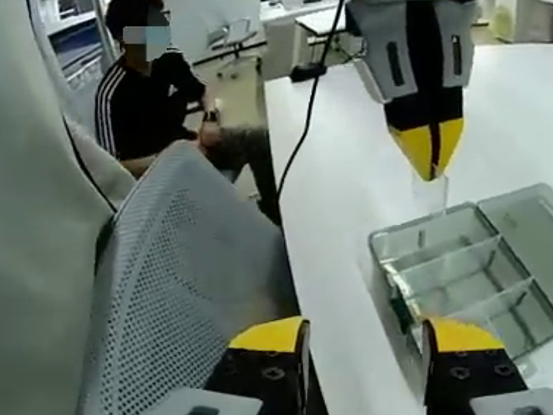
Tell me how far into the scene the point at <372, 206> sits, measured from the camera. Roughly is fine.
I'd say 36 cm.

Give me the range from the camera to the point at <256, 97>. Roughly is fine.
Roughly 279 cm.

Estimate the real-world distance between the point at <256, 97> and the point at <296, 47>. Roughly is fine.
About 73 cm apart.

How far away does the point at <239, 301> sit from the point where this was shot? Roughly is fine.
Depth: 28 cm.

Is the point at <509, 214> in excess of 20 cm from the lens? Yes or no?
Yes

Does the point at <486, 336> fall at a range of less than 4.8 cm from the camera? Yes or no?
No

